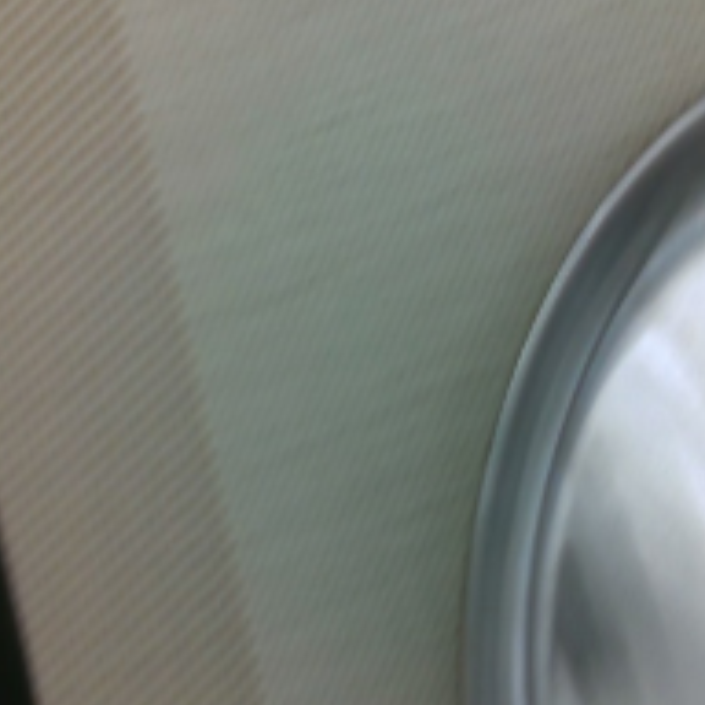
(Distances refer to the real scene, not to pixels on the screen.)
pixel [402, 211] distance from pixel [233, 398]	4.2 cm
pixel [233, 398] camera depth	18.0 cm
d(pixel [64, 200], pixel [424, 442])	7.8 cm
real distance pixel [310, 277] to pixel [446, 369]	3.0 cm
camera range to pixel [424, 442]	18.0 cm
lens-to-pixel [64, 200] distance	18.0 cm
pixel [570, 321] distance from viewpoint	17.4 cm
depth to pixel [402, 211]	18.0 cm
